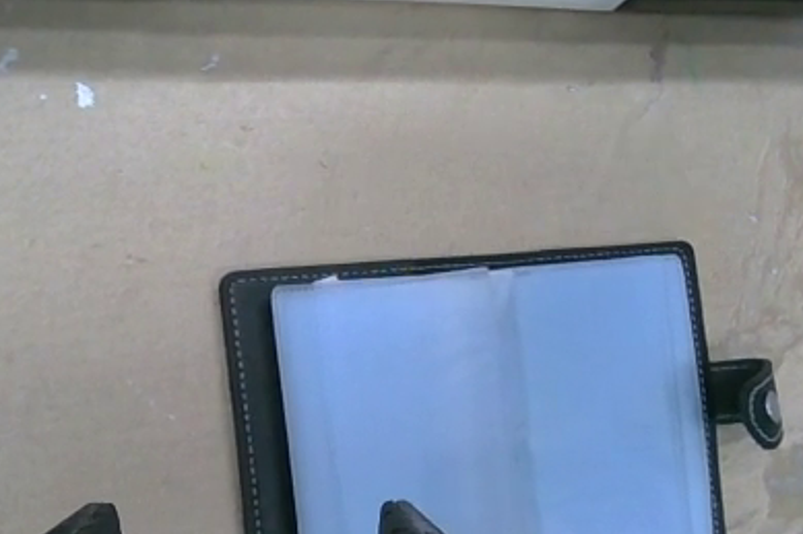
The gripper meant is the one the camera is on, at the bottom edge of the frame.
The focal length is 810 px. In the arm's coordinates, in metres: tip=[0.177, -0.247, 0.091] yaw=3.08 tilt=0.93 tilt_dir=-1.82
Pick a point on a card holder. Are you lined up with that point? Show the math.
Card holder: pixel (746, 401)
Where the gripper would land if it went straight down: (189, 496)
Offset right in the picture ≈ 0.157 m
Offset up in the picture ≈ 0.028 m
Picture right, in the arm's axes = (cos(yaw), sin(yaw)) = (cos(3.08), sin(3.08)) = (-0.998, 0.062)
Picture up, in the arm's axes = (-sin(yaw), cos(yaw)) = (-0.062, -0.998)
Move = offset right * picture right + offset up * picture up = 0.157 * (-0.998, 0.062) + 0.028 * (-0.062, -0.998) = (-0.158, -0.018) m
New position = tip + move = (0.177, -0.247) + (-0.158, -0.018) = (0.019, -0.265) m
Distance to move = sqrt((-0.158)^2 + (-0.018)^2) = 0.159 m
Lined up (within 0.02 m)? 0.159 >= 0.02, so no
